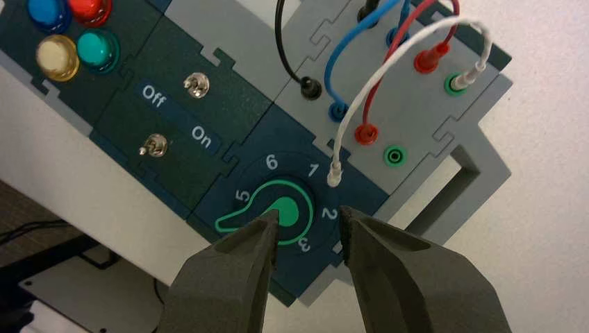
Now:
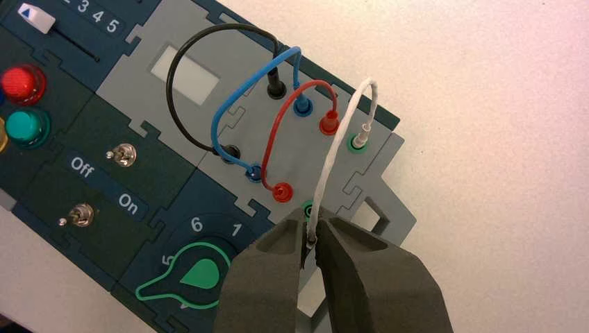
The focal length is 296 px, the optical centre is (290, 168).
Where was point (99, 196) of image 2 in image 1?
[172, 127]
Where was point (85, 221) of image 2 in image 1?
[160, 152]
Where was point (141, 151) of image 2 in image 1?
[214, 82]
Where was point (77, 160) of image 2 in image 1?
[148, 88]
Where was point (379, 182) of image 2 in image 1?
[475, 129]
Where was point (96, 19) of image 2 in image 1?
out of view
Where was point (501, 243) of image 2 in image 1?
[583, 204]
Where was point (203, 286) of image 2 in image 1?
[283, 223]
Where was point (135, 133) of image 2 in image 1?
[208, 62]
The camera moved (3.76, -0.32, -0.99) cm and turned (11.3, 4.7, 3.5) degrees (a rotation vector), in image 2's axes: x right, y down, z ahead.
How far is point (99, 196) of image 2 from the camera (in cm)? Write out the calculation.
Match in image 1: (172, 127)
Lens distortion: small
Corrected for the turn = (172, 127) rotated by (-11.3, -4.7, -3.5) degrees = (143, 193)
Shift in x = 143 - 99 = 44 px
Pixels from centre = 143 - 290 = -147 px
Depth = (focal length * move right - pixels from centre * move ahead) / shift = (296 * 3.76 - (-147) * (-0.99)) / 44 = (1112.96 - 145.53) / 44 = 967.43 / 44 = 22.0 cm
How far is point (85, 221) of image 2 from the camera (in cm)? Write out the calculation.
Match in image 1: (160, 152)
Lens distortion: small
Corrected for the turn = (160, 152) rotated by (-11.3, -4.7, -3.5) degrees = (129, 220)
Shift in x = 129 - 85 = 44 px
Pixels from centre = 129 - 290 = -161 px
Depth = (focal length * move right - pixels from centre * move ahead) / shift = (296 * 3.76 - (-161) * (-0.99)) / 44 = (1112.96 - 159.39) / 44 = 953.57 / 44 = 21.7 cm
